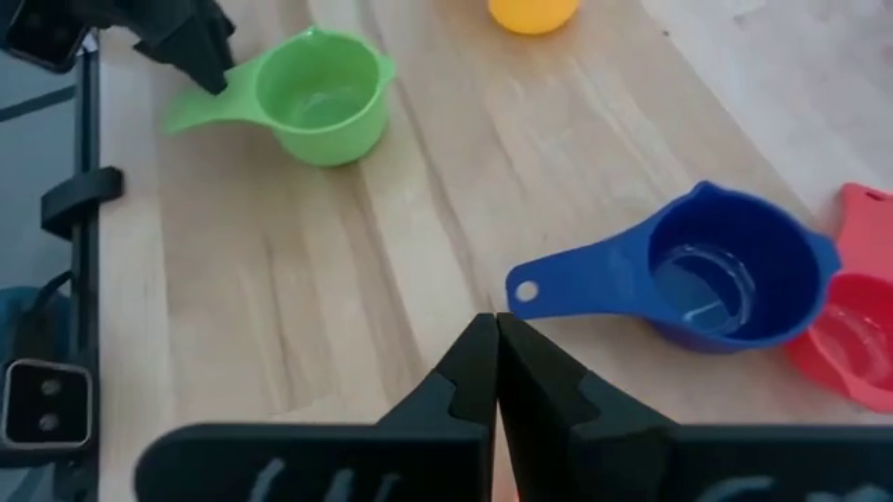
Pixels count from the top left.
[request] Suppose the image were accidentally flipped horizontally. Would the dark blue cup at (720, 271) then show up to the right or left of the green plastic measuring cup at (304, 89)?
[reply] left
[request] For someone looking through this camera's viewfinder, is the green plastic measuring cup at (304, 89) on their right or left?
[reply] left
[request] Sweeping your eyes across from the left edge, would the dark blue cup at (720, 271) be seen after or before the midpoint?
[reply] after
